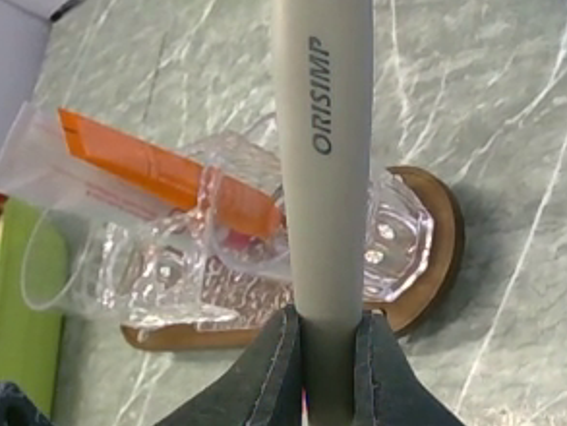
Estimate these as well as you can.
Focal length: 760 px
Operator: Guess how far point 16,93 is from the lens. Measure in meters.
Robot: About 0.999 m from the camera.
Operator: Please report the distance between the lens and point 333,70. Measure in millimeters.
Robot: Its depth is about 113 mm.
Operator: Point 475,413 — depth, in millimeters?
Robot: Point 475,413 sits about 370 mm away.
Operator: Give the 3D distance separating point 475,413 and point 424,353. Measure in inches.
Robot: That's roughly 1.8 in.
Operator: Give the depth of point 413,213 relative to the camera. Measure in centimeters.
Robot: 39.3 cm.
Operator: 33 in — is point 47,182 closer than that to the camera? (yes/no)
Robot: Yes
